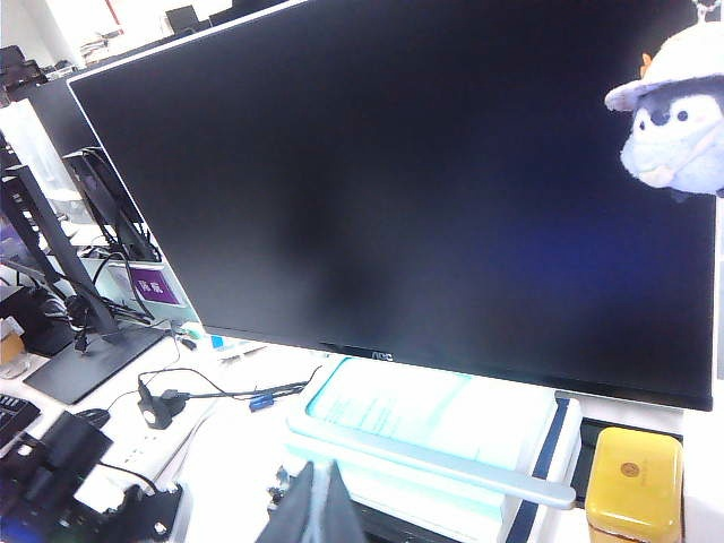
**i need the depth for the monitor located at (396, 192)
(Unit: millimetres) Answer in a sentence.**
The camera sees the monitor located at (396, 192) at a depth of 375 mm.

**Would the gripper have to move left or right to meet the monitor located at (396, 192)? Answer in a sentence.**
The side of the gripper that the monitor located at (396, 192) is on is the right.

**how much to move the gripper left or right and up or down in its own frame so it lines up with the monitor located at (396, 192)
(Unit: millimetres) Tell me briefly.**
Shift 23 mm to the right and 66 mm down.

